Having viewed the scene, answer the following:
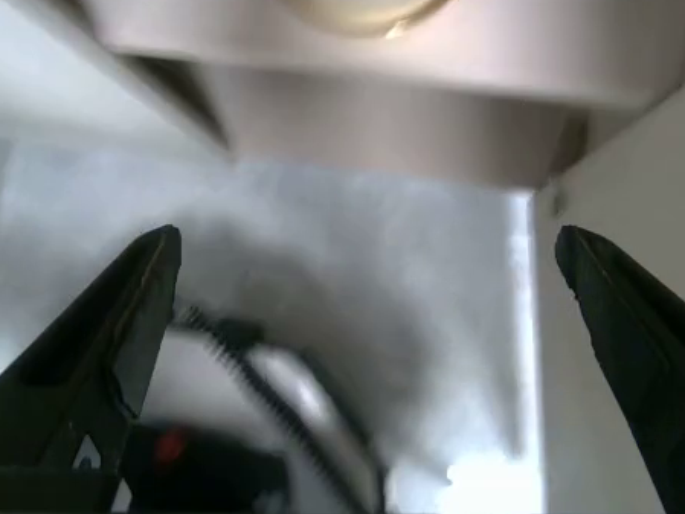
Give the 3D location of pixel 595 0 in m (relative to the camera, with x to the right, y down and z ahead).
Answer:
(0.183, -0.185, 0.359)

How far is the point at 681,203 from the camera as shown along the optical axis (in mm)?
289

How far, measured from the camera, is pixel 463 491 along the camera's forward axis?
0.757 m

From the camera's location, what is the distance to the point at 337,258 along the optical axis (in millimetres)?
782

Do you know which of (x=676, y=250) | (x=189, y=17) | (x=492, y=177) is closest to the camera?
(x=676, y=250)

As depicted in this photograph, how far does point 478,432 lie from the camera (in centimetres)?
75.4

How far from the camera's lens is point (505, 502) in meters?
0.750

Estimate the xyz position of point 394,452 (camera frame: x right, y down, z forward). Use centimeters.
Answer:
(7.9, 29.7, 76.6)

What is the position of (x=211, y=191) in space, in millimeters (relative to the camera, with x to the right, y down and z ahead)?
(-212, -106, 805)

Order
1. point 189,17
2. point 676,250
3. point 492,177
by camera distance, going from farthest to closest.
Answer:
point 492,177 > point 189,17 > point 676,250

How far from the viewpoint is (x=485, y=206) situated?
762mm

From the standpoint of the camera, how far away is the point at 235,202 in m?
0.800

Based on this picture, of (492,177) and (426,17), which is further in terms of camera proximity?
(492,177)

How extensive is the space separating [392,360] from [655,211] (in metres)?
0.505

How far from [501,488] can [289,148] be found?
1.924 ft

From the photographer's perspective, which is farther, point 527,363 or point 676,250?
point 527,363

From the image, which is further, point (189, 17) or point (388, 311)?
point (388, 311)

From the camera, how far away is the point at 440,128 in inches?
25.74

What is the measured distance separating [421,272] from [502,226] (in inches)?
5.47

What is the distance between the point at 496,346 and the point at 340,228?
29.5 centimetres

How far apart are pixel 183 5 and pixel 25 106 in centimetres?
22.9

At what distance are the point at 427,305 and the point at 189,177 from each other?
0.432m

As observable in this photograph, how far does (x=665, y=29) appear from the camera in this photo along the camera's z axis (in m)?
0.342
